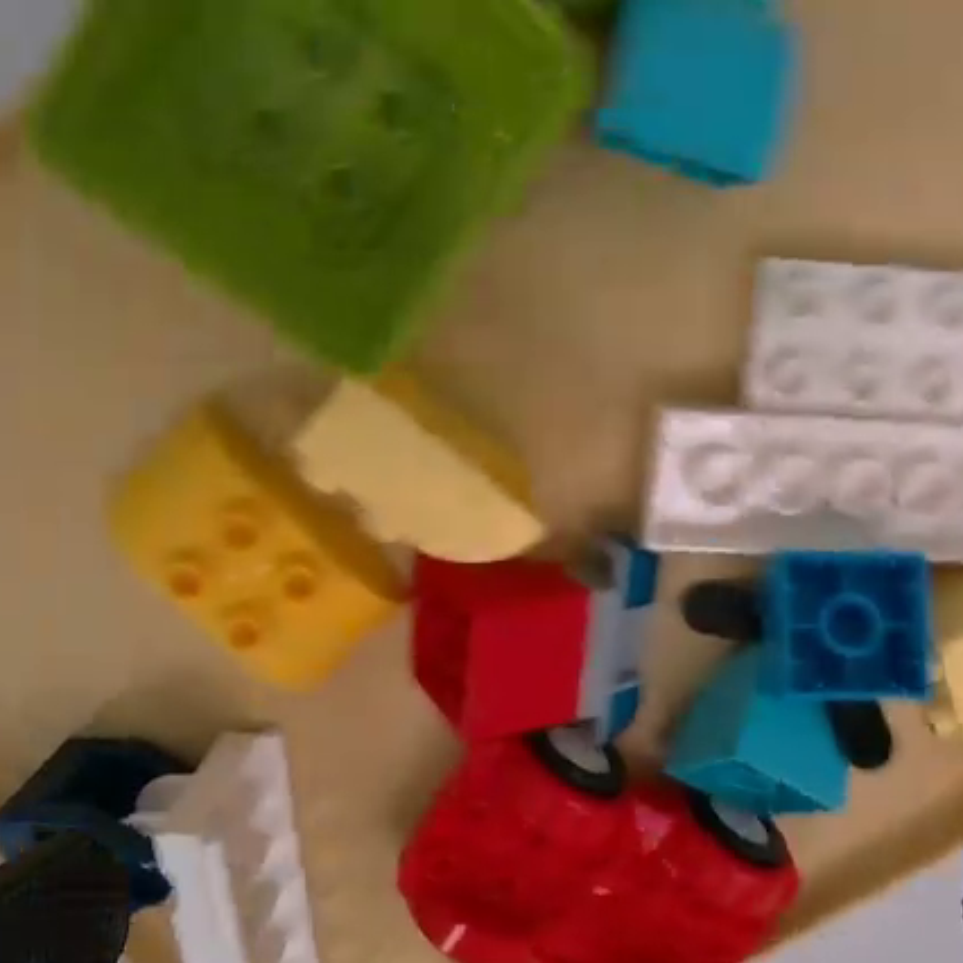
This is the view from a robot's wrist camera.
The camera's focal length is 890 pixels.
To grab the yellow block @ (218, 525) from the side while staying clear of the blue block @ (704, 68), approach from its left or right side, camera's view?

Left

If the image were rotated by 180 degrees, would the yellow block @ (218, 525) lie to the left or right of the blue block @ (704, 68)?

Right

